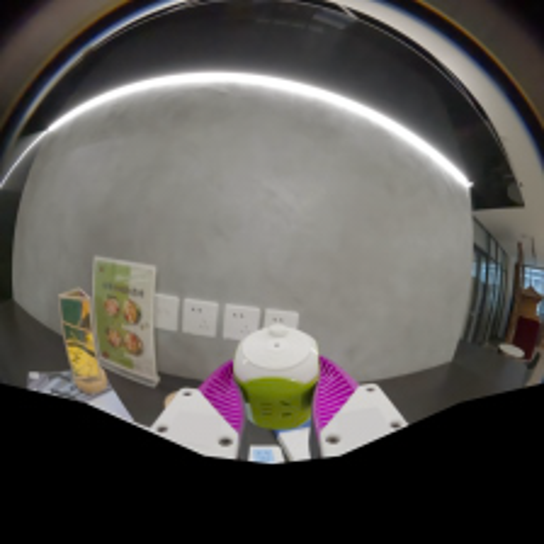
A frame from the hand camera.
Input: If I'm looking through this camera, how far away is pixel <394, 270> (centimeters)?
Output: About 59 centimeters.
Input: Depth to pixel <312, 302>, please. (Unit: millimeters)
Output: About 546 millimeters.
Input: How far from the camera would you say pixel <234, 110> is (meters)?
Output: About 0.48 meters.
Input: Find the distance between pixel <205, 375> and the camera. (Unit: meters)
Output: About 0.51 meters.
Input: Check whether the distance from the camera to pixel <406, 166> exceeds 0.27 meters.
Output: Yes.
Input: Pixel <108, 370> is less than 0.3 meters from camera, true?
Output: No.
